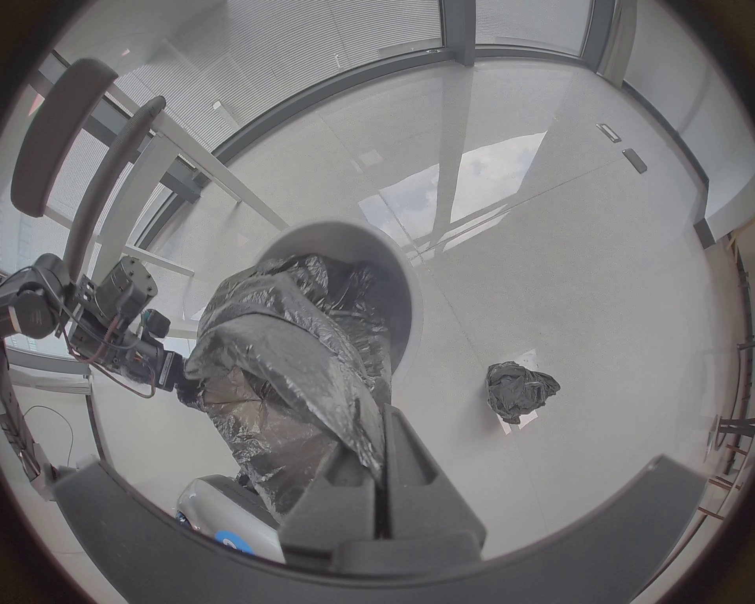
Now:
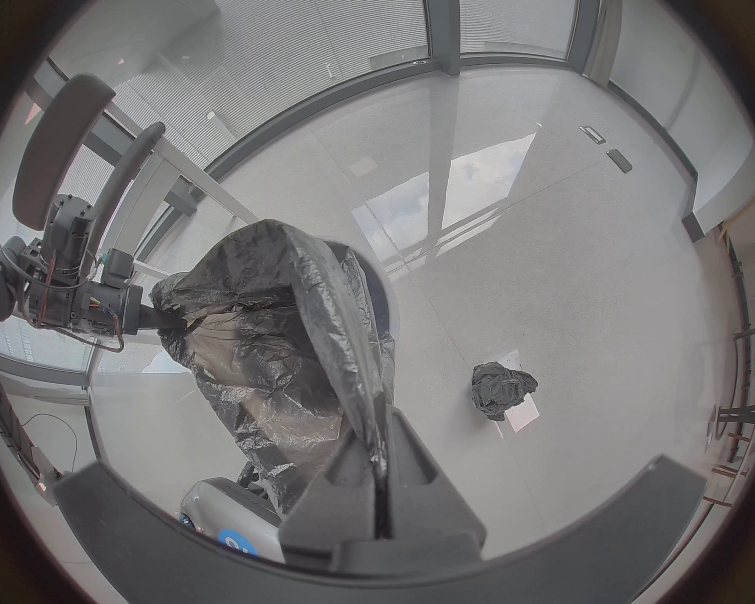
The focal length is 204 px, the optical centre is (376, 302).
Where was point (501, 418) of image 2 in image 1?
[517, 421]
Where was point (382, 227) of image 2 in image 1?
[393, 217]
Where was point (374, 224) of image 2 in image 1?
[386, 214]
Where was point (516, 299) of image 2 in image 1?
[532, 295]
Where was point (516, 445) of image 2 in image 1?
[527, 447]
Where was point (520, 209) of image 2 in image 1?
[535, 204]
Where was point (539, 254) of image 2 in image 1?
[555, 250]
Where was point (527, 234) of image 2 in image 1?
[542, 229]
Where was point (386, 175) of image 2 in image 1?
[398, 164]
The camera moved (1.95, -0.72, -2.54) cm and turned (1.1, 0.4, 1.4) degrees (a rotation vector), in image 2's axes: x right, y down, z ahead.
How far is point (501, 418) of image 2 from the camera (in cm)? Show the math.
Same point in image 1: (517, 421)
Lens distortion: too large to triangulate
Depth ≈ 29.3 cm
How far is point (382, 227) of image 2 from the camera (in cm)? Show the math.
Same point in image 1: (393, 217)
Lens distortion: small
Corrected for the turn = (393, 217) rotated by (-1.1, -0.4, -1.4) degrees = (389, 221)
Shift in x = 389 - 382 = 7 px, too small to triangulate
Depth ≈ 50.9 cm
